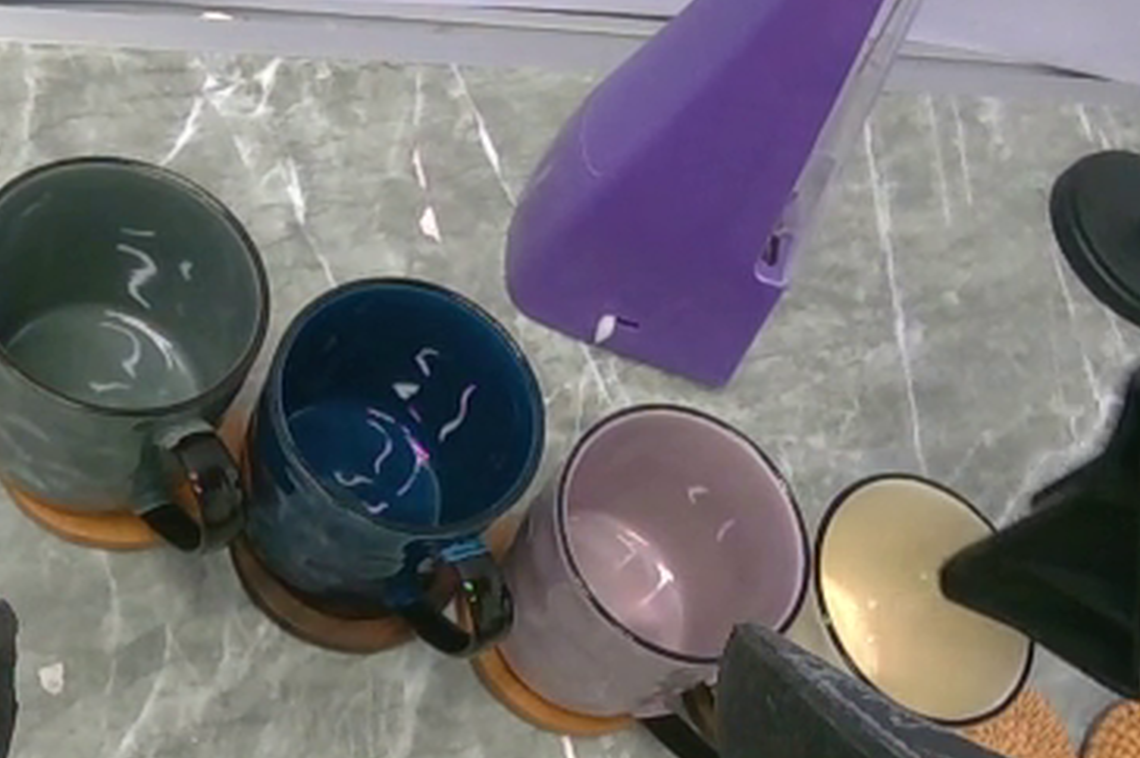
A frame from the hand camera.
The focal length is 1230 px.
The depth of the dark green-grey cup at (114, 280) is 42 cm.
The lilac cup at (662, 540) lies at roughly 45 cm from the camera.
The true width of the navy cup at (399, 405) is 9 cm.
